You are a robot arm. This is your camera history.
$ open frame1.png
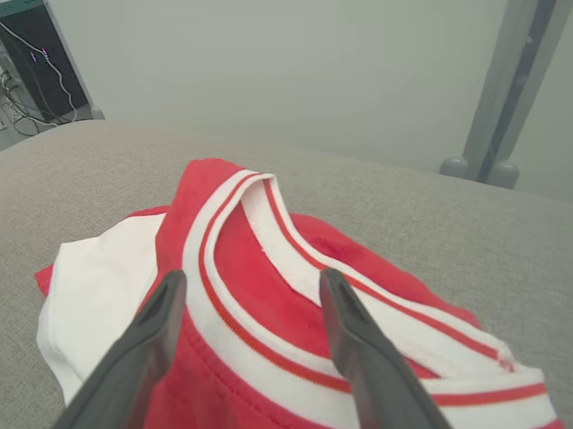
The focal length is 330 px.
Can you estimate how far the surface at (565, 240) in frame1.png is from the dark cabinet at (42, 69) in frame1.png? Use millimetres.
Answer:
1935
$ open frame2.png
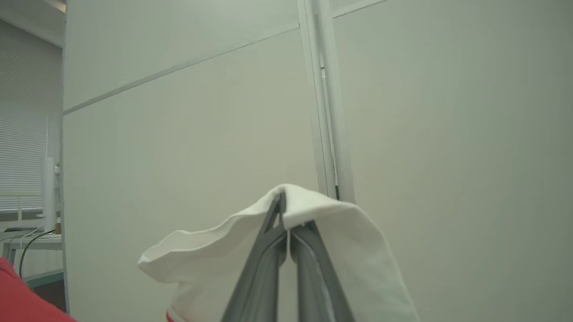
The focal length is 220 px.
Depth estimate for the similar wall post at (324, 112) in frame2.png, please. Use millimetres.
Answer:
508
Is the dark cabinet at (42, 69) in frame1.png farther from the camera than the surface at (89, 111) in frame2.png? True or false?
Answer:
true
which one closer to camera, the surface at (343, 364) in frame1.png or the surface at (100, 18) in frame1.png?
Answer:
surface at (343, 364) in frame1.png
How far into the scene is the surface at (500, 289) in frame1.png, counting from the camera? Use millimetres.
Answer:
203
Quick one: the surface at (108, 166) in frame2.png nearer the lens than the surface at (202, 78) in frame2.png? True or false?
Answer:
false
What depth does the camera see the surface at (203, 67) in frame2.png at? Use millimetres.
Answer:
569
